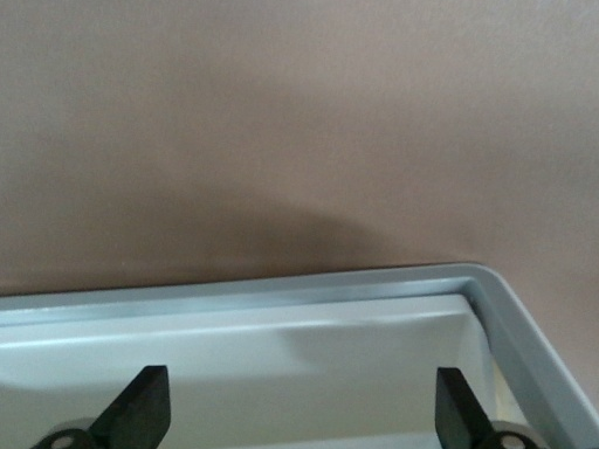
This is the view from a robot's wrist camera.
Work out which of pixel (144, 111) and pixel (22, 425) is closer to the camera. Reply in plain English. It looks like pixel (144, 111) is nearer.
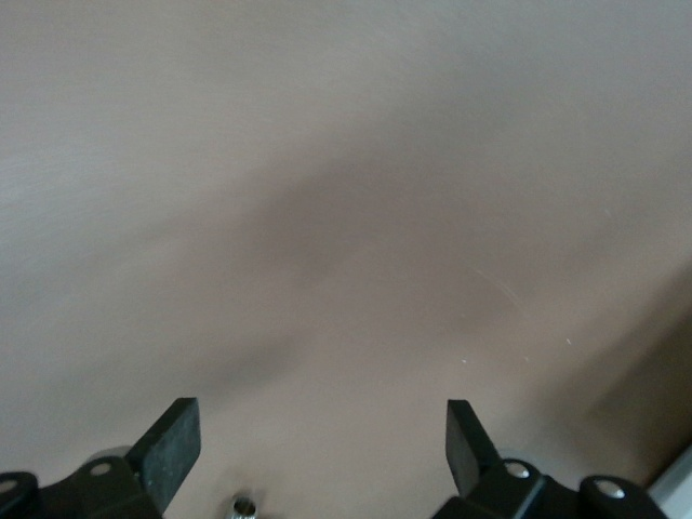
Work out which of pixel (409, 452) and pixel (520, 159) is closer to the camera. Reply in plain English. It looks like pixel (520, 159) is nearer.
